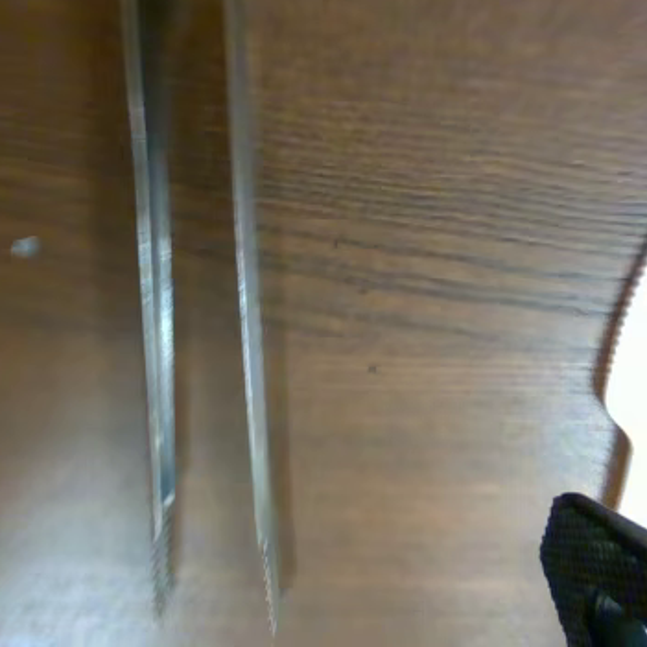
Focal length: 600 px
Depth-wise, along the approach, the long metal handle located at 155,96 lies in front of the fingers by 8.8 centimetres.
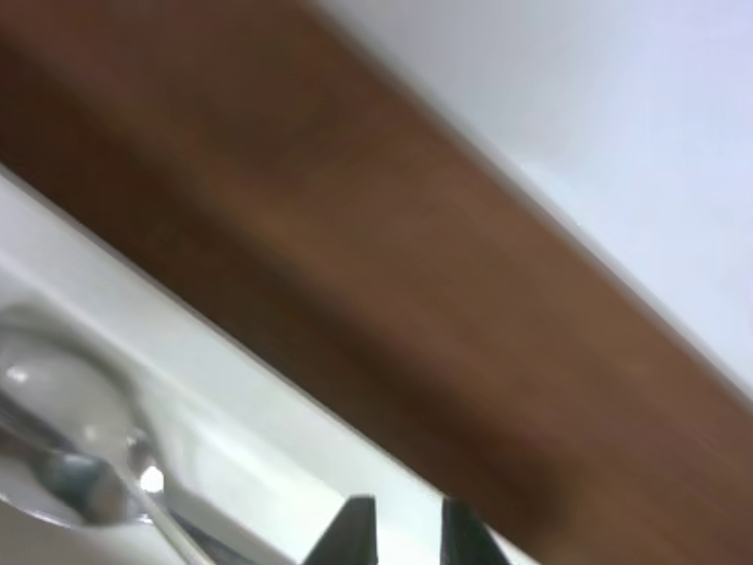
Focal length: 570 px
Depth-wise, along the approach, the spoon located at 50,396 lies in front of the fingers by 9.2 centimetres.
